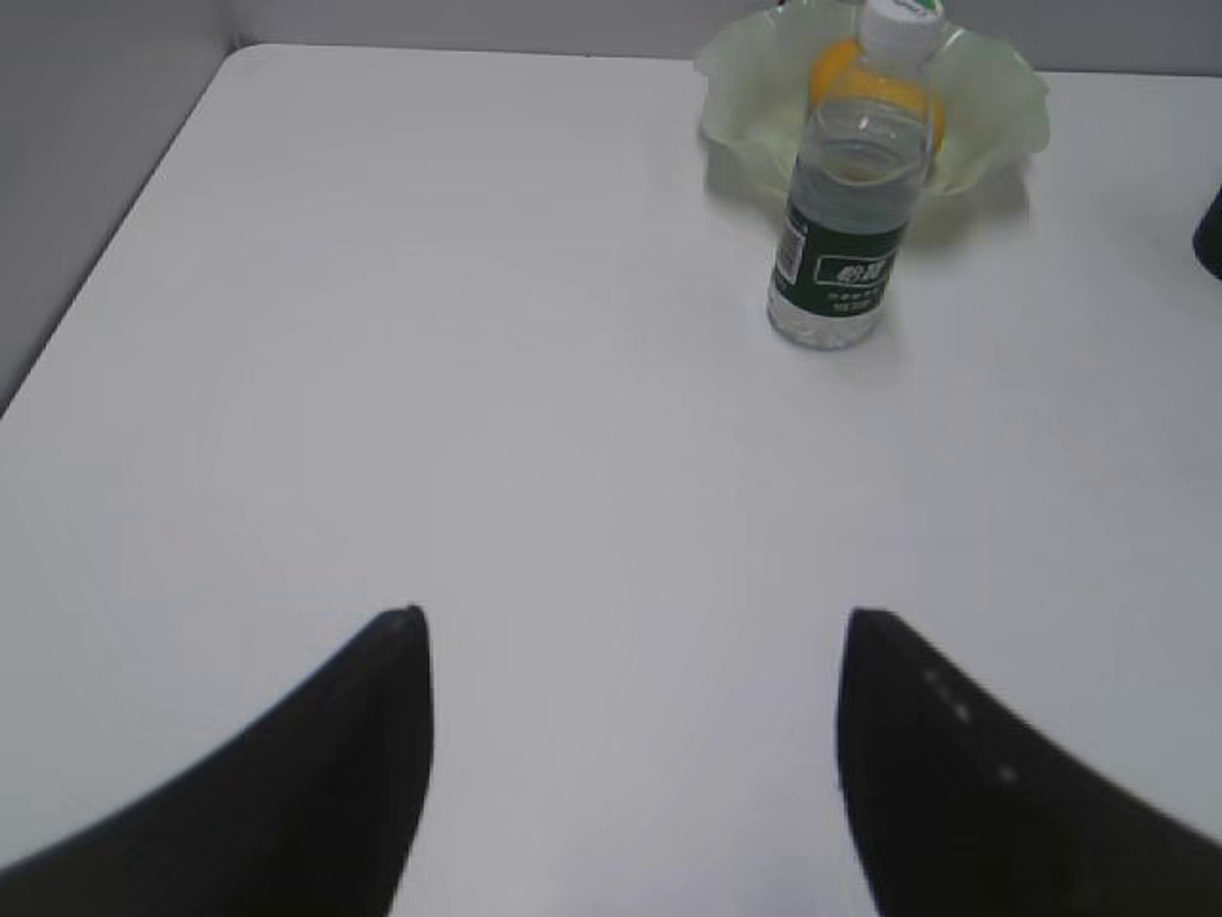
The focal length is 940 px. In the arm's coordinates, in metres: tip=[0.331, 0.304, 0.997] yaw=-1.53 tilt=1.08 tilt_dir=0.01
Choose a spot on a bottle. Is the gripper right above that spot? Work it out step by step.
Bottle: pixel (867, 142)
Going straight down, the gripper lands: below the picture
Offset right in the picture ≈ 0.115 m
Offset up in the picture ≈ 0.308 m
Picture right, in the arm's axes = (cos(yaw), sin(yaw)) = (cos(-1.53), sin(-1.53)) = (0.041, -0.999)
Picture up, in the arm's axes = (-sin(yaw), cos(yaw)) = (0.999, 0.041)
Move = offset right × picture right + offset up × picture up = 0.115 × (0.041, -0.999) + 0.308 × (0.999, 0.041) = (0.312, -0.102) m
Goal = tip + move = (0.331, 0.304) + (0.312, -0.102) = (0.643, 0.202) m
Distance to move = √(0.312² + (-0.102)²) = 0.328 m
Lined up (within 0.02 m)? 0.328 ≥ 0.02, so no
